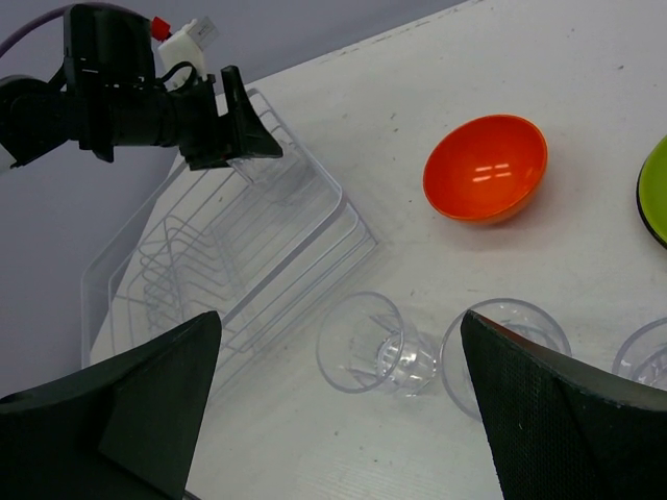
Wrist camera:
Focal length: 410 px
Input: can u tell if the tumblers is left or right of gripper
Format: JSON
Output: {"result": "right"}
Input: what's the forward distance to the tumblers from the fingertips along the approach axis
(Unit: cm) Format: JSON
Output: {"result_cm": 12.2}
